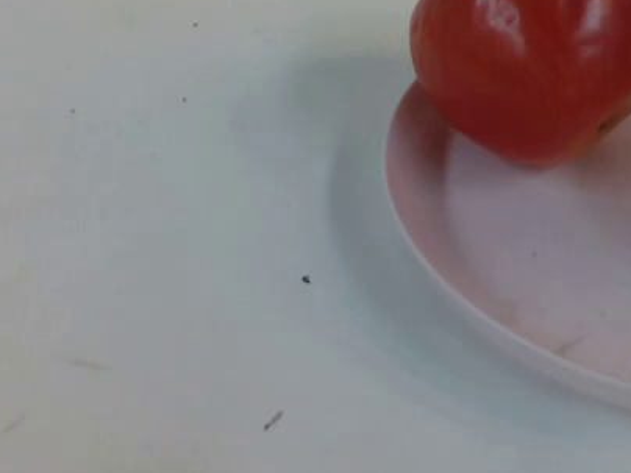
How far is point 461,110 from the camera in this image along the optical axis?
0.956 feet

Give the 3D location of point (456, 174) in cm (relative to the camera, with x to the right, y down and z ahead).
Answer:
(4.8, -2.1, 31.7)

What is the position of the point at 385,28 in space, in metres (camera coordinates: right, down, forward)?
(0.029, -0.087, 0.393)

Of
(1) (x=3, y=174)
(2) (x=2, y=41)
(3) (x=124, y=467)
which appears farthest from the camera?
(2) (x=2, y=41)

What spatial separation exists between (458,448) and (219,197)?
0.123 meters

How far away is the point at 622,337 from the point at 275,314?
0.330 ft

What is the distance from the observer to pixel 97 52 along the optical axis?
389mm

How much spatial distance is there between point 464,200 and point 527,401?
0.078 meters

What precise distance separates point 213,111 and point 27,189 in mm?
72

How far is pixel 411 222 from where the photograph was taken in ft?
0.962

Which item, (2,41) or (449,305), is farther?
(2,41)

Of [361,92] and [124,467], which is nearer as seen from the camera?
[124,467]

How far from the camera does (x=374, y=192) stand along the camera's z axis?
1.050ft

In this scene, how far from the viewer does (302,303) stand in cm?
28.5

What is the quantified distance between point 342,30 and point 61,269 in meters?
0.160

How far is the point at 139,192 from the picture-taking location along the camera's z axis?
0.326 m

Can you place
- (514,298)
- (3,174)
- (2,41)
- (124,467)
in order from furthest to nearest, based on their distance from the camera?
(2,41), (3,174), (514,298), (124,467)

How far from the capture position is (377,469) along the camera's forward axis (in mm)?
244

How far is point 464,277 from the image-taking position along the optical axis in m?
0.285

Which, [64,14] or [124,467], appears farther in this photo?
[64,14]

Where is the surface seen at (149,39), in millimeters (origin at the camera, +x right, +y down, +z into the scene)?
(-68, -81, 394)

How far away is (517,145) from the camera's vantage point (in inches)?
11.42

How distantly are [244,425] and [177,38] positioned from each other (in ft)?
0.639
